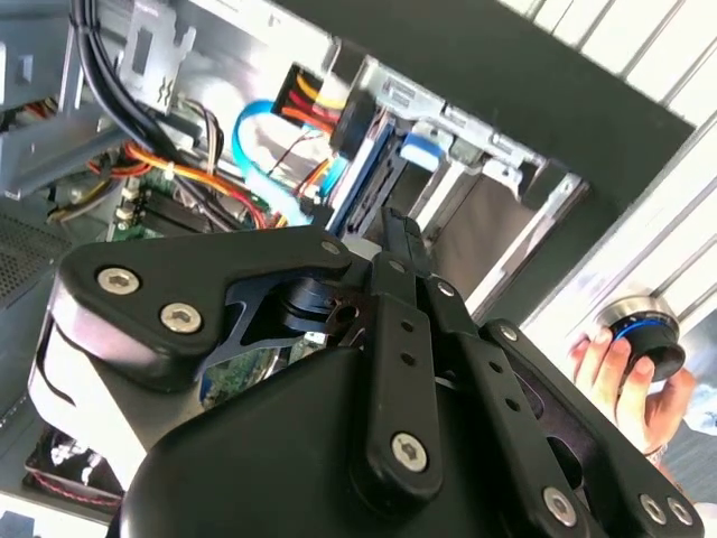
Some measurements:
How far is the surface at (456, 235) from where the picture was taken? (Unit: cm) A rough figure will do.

Approx. 34 cm

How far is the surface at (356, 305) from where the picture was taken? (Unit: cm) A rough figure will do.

Approx. 11 cm

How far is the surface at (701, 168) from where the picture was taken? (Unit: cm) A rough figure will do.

Approx. 34 cm

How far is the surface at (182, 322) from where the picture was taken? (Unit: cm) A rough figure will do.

Approx. 7 cm

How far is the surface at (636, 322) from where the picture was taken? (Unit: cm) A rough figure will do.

Approx. 39 cm

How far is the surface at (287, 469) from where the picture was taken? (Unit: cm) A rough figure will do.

Approx. 6 cm

